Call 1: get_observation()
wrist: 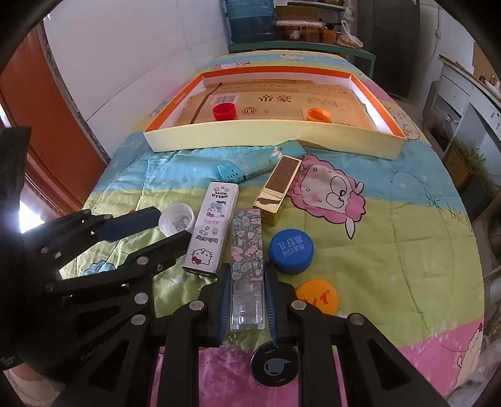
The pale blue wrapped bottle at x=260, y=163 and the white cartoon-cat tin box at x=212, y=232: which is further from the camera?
The pale blue wrapped bottle

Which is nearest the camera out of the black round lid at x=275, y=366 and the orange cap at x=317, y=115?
The black round lid

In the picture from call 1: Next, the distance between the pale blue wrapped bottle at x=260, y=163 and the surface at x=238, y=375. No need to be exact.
Approx. 17 centimeters

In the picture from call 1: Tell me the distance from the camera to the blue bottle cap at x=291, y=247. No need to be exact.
Approx. 12 centimeters

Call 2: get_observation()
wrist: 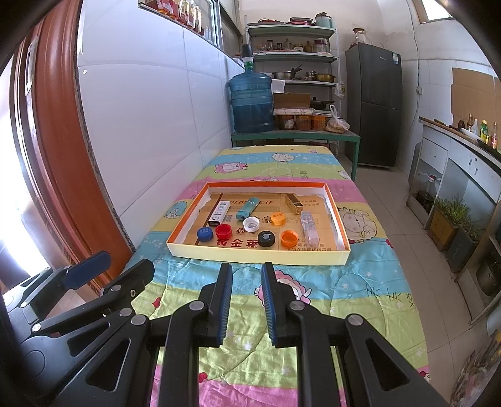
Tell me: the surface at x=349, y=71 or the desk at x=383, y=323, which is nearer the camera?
The desk at x=383, y=323

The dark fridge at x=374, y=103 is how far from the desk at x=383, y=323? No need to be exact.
Approx. 223 centimeters

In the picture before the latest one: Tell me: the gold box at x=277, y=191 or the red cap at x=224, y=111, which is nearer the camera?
The gold box

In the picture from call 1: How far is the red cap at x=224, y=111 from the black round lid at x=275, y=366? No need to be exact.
Approx. 28 centimeters

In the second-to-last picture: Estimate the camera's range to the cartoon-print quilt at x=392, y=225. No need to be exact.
Approx. 13 centimeters

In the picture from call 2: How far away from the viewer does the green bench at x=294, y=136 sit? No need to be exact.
Approx. 107 centimeters

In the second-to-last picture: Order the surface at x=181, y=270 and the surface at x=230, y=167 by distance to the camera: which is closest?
The surface at x=181, y=270

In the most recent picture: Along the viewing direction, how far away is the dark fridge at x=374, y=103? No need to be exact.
Approx. 146 centimeters

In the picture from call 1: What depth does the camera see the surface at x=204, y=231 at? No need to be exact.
Approx. 14 centimeters

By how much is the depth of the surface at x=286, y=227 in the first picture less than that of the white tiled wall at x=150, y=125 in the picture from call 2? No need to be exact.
24 centimeters

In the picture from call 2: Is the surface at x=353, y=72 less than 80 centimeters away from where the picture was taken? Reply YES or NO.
NO

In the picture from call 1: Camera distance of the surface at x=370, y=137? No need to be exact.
Approx. 15 centimeters

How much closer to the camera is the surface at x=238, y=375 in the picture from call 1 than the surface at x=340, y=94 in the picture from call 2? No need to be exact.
151 centimeters

